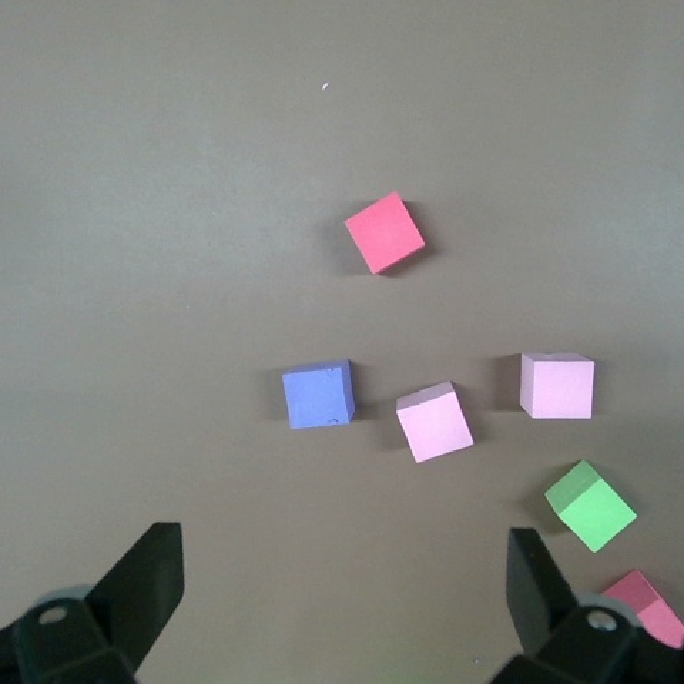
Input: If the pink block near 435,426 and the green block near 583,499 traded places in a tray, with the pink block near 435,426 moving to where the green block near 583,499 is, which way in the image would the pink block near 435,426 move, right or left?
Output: Right
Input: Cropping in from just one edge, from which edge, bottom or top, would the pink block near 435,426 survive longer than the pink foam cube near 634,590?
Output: Bottom
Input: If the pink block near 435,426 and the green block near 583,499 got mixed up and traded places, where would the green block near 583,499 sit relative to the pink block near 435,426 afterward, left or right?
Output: Left
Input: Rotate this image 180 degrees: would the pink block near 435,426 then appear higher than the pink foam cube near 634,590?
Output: No
